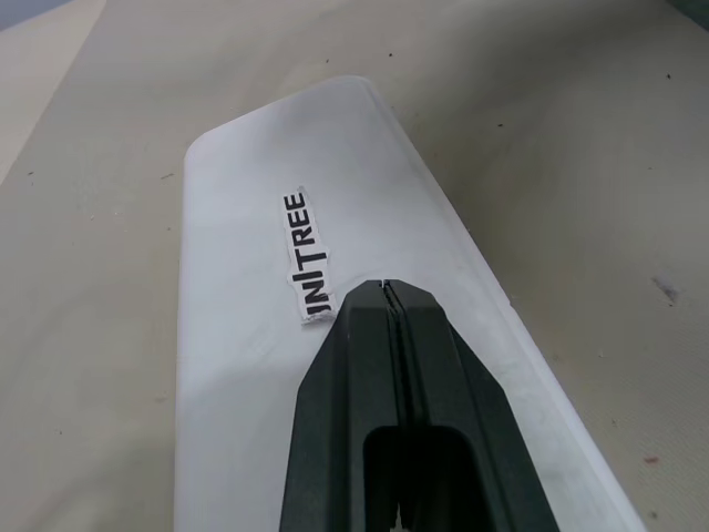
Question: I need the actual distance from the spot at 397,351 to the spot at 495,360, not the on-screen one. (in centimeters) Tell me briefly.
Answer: Roughly 3.0 centimeters.

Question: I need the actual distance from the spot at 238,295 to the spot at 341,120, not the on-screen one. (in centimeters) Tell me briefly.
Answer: Roughly 7.2 centimeters.

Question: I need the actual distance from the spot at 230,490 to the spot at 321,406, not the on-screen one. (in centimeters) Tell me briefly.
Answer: Roughly 4.2 centimeters.

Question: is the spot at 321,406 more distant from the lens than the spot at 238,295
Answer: No

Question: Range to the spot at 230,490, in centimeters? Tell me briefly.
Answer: The camera is 8.9 centimeters from the spot at 230,490.

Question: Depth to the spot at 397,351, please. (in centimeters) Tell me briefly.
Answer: That's 6.9 centimeters.

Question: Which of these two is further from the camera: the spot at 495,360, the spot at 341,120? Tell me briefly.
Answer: The spot at 341,120, I'd say.

